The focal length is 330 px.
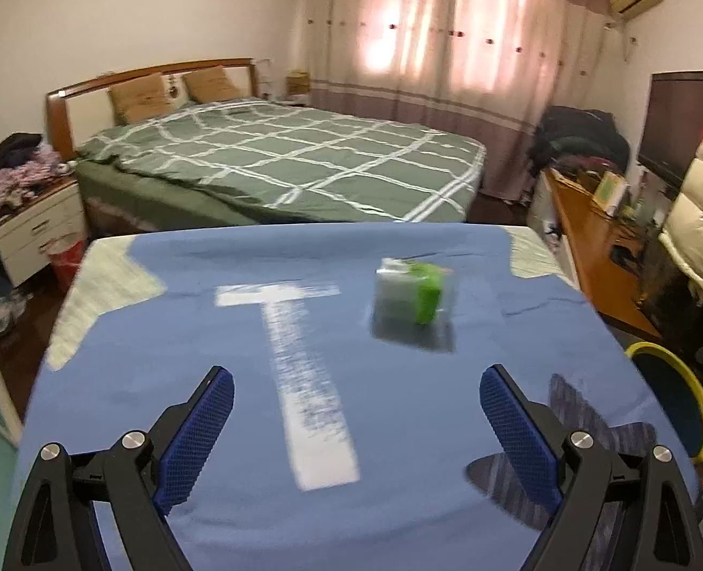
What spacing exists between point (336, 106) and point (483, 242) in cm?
313.7

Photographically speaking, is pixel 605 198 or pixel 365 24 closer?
pixel 605 198

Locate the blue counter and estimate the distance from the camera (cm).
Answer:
(152, 358), 23.5 cm

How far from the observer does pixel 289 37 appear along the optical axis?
269.8 cm

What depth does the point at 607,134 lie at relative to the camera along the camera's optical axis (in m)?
1.67

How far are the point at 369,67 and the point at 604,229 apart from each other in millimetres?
2592

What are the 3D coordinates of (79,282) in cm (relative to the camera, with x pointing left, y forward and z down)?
(30.3, 27.6, -0.2)

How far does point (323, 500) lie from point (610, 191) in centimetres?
185.0

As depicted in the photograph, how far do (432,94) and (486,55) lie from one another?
0.64 m

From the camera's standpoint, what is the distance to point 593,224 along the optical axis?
1122 millimetres

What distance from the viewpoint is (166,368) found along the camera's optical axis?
0.23 meters

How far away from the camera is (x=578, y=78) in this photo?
1952mm

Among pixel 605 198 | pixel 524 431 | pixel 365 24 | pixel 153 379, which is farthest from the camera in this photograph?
pixel 365 24

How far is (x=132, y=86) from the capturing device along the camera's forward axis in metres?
1.50

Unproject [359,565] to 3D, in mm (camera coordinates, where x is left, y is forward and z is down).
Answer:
(-5, 137, 159)

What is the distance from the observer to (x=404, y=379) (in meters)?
0.25

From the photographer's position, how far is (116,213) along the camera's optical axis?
1.22 meters

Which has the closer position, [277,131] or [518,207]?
[277,131]
